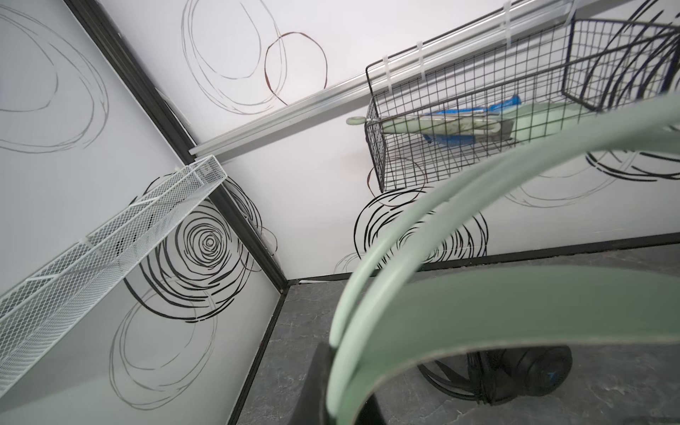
[INFO] nearer to lens (the surface at (217, 263) / the surface at (268, 235)): The surface at (217, 263)
[INFO] lens-to-surface at (177, 147) distance: 0.521 m
[INFO] measured depth of the surface at (266, 185): 0.599 m
[INFO] viewer distance to the surface at (246, 73): 0.448 m
[INFO] the surface at (352, 144) z distance from camera: 0.491 m
[INFO] range to the surface at (590, 243): 0.494 m
